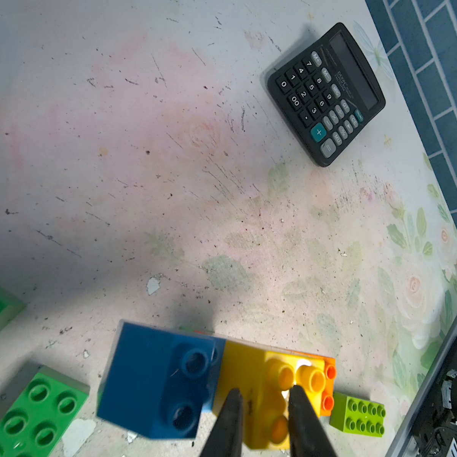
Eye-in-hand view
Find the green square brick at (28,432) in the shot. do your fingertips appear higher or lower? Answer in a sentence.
The fingertips are higher in the shot.
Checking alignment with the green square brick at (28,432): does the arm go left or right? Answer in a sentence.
In this image, the green square brick at (28,432) sits on the gripper's left.
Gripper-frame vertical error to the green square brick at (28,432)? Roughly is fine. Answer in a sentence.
The TCP, moving up or down in the tool frame to center on the green square brick at (28,432), needs to go 6 cm down.
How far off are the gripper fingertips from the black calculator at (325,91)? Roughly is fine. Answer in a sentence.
Right now, the black calculator at (325,91) is 33 cm from the gripper tips.
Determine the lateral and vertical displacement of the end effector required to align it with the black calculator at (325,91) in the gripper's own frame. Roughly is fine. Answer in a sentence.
To center the black calculator at (325,91) on the tool axis, the gripper moves 8 cm right and 10 cm up.
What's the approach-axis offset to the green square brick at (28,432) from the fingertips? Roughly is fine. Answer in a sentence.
Projected onto the approach axis, the distance from the fingertips to the green square brick at (28,432) comes to 2 cm.
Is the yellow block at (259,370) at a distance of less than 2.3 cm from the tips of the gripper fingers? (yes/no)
Yes
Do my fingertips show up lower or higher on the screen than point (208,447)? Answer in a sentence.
The fingertips are higher in the 2D image.
